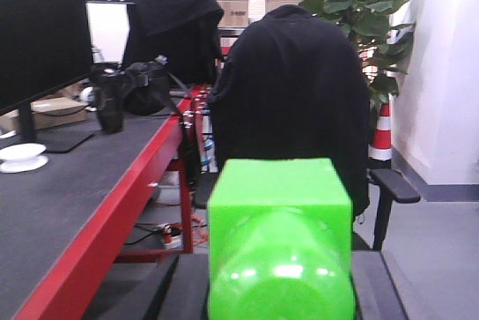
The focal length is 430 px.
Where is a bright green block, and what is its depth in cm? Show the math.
Location: (283, 298)
Opposite edges: (210, 273), (349, 273)
Span in the image = 349 - 210 = 139 px
Actual span ≈ 2.8 cm
Depth = focal length * actual span / span in the image = 430 * 2.8 / 139 = 8.7 cm
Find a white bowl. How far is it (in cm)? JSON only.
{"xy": [24, 151], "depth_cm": 108.8}
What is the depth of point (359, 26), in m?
2.541
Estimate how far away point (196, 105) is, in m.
1.734
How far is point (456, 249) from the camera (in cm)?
212.7
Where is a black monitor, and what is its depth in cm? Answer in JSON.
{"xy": [46, 45], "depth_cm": 114.3}
